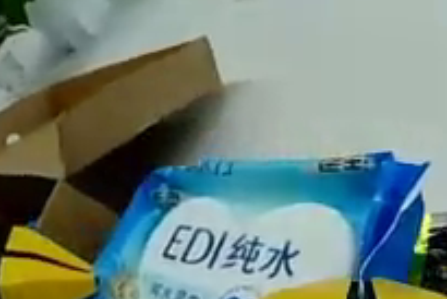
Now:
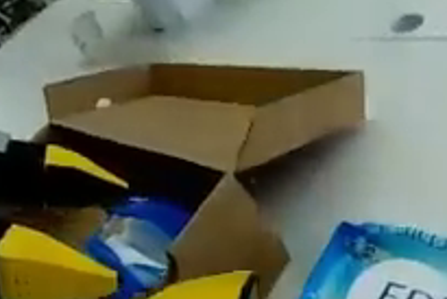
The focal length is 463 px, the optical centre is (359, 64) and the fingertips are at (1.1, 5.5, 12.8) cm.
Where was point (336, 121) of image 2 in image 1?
[186, 92]
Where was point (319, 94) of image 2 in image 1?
[149, 72]
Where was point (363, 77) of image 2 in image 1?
[207, 43]
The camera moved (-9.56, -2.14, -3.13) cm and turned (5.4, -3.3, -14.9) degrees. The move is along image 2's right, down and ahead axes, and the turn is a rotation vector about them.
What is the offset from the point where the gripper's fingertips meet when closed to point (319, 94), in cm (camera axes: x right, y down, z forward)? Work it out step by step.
In image 1: (149, 72)
Lens distortion: too large to triangulate
Depth ≈ 32.0 cm
Right of the camera = (x − centre x) × depth ÷ focal length = (319 − 359) × 32.0 ÷ 463 = -2.8 cm
Down from the camera = (y − centre y) × depth ÷ focal length = (94 − 64) × 32.0 ÷ 463 = 2.1 cm
Offset = (right, down, depth) − fingertips = (-2.8, 2.1, 32.0) − (1.1, 5.5, 12.8) = (-3.9, -3.4, 19.2) cm
Between the fingers? no
